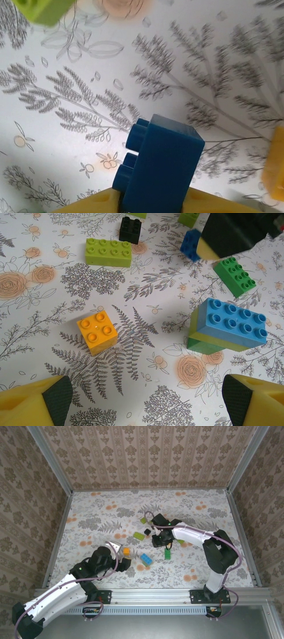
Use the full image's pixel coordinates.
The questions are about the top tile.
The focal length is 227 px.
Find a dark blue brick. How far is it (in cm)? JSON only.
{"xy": [161, 169], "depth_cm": 7.5}
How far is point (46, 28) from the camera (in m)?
0.130
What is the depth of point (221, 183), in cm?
12.9
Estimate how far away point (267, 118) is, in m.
0.117
